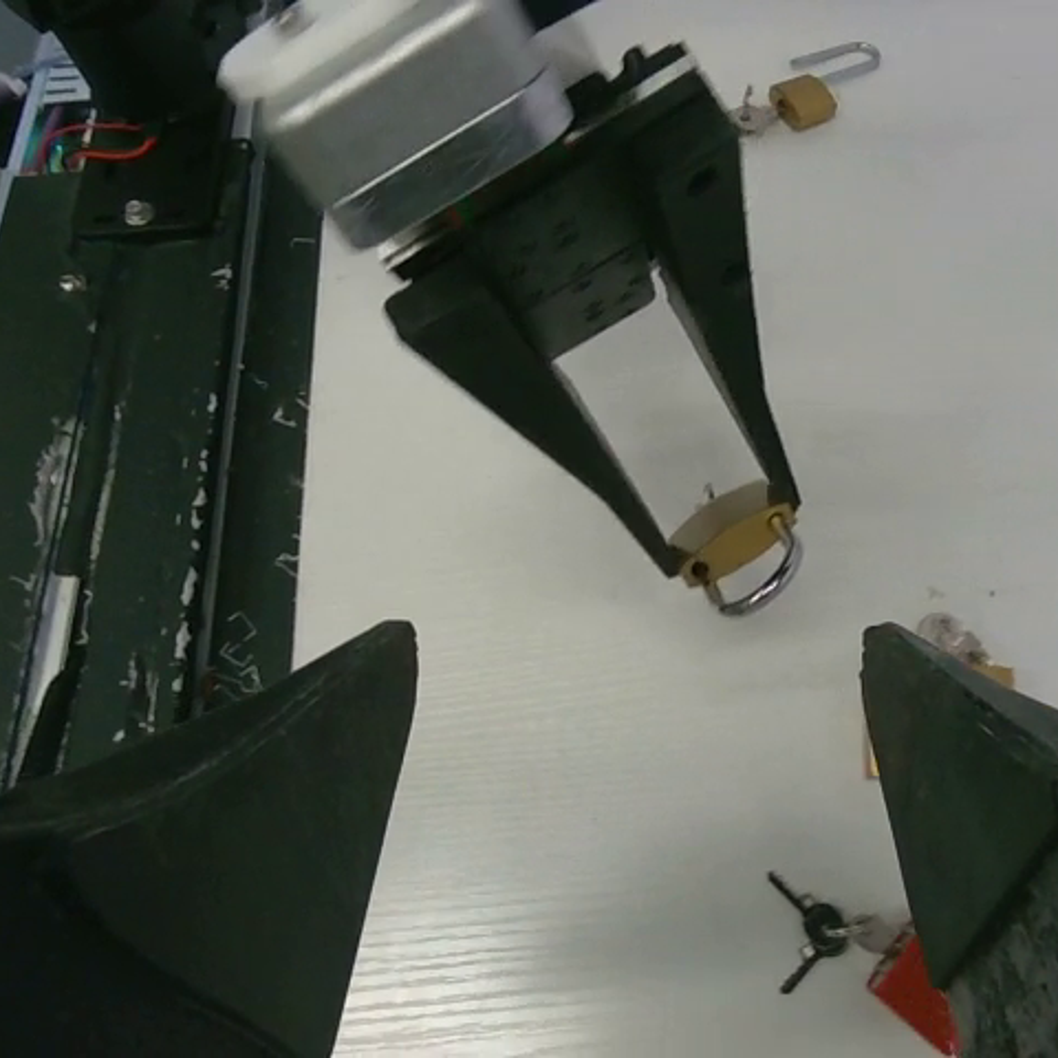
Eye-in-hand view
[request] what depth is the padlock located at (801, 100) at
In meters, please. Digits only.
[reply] 0.473
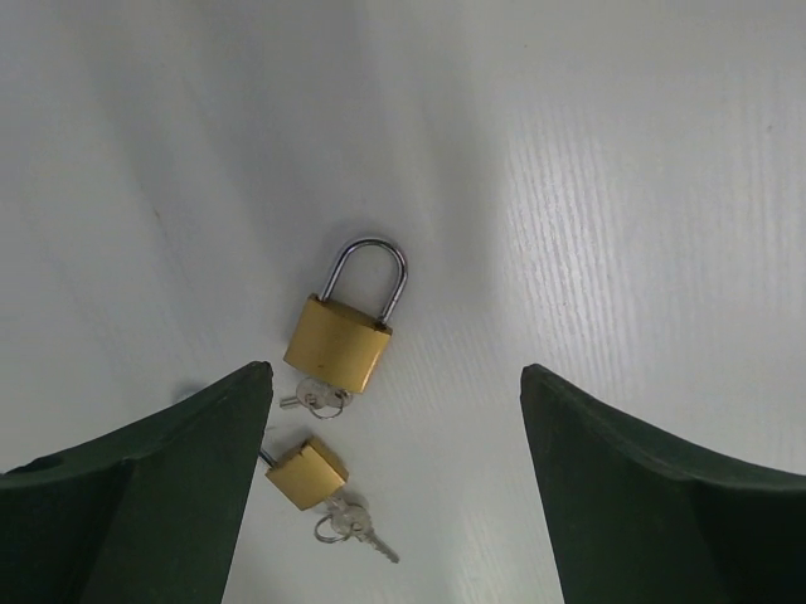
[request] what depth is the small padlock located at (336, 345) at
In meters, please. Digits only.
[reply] 0.199
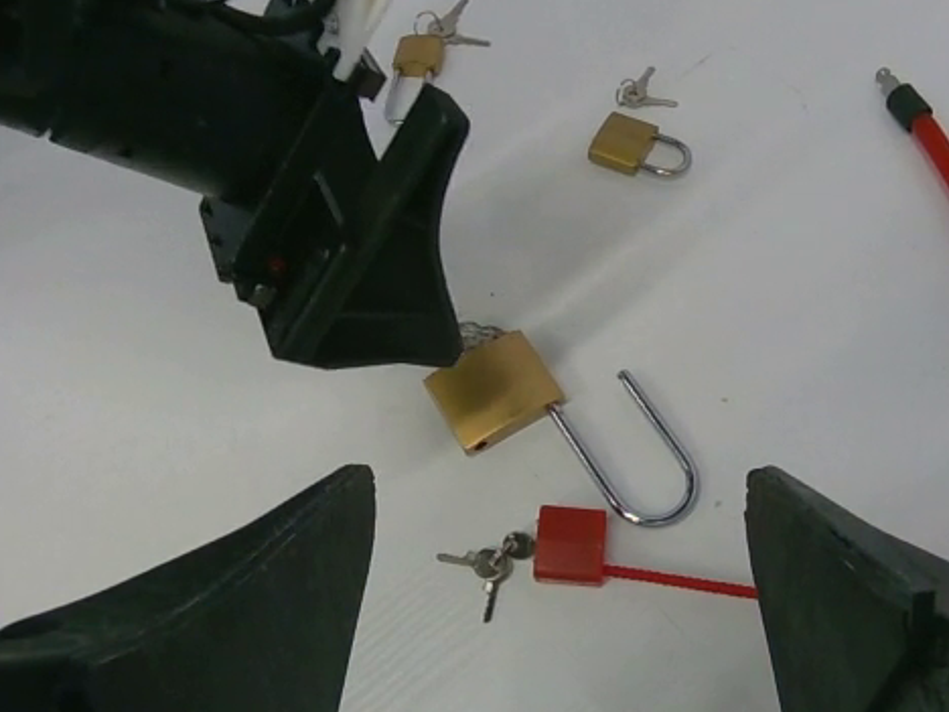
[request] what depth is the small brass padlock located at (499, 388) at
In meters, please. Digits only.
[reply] 0.394
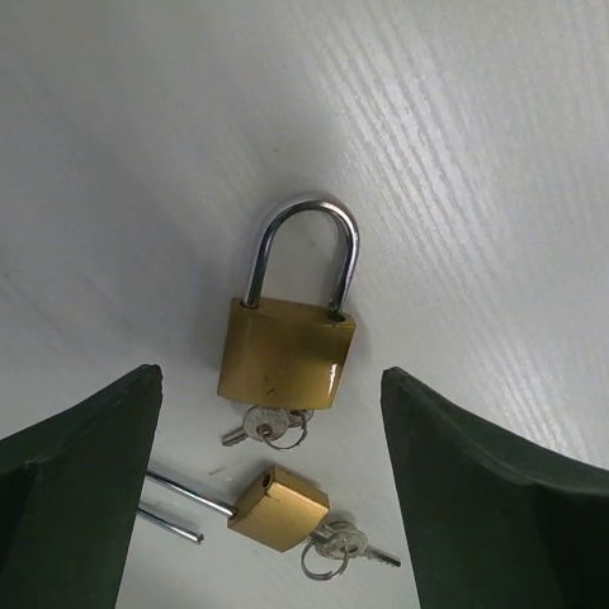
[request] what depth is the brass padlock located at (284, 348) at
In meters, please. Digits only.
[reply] 0.145
